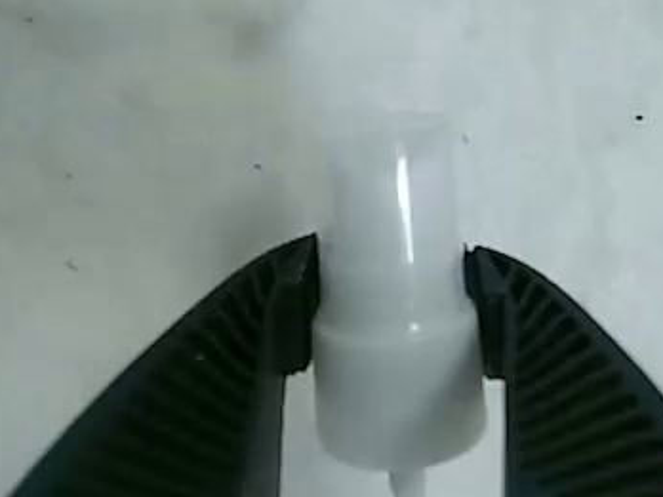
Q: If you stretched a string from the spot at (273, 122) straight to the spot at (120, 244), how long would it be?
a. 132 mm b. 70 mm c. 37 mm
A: c
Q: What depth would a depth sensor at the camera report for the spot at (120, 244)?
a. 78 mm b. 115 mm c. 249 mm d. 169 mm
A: d
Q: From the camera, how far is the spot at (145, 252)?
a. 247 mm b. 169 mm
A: b
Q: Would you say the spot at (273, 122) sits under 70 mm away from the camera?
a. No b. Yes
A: a
